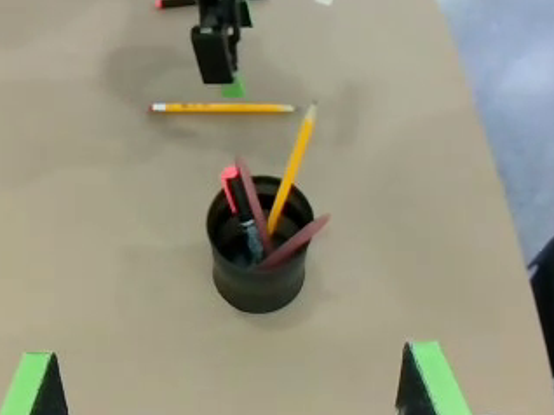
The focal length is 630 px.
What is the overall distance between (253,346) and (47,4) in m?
0.491

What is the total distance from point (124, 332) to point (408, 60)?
0.422m

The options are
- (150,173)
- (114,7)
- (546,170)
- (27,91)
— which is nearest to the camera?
(150,173)

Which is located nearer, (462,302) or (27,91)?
(462,302)

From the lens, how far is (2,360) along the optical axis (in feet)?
1.697

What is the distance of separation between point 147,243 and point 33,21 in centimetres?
33.7

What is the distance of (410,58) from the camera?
2.265ft

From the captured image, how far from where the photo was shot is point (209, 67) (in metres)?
0.530

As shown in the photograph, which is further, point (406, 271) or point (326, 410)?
point (406, 271)

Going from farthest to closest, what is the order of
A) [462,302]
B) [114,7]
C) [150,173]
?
[114,7]
[150,173]
[462,302]

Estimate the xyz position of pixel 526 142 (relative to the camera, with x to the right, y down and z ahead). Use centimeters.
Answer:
(74.5, -18.8, 178.1)

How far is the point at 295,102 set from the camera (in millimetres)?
657

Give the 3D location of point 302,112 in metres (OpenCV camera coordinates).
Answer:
(0.027, -0.098, 0.651)

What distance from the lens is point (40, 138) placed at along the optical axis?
2.061ft

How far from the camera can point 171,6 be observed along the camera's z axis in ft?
2.353

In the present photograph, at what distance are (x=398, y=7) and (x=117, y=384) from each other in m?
0.526

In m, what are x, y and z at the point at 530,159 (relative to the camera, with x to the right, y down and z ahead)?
(0.743, -0.135, 1.753)

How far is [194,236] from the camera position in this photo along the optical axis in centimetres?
58.2

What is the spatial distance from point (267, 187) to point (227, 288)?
3.54 inches

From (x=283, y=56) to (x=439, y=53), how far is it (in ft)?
0.594

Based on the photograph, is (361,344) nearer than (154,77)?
Yes

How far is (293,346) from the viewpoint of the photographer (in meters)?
0.536

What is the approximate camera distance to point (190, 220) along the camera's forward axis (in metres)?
0.590
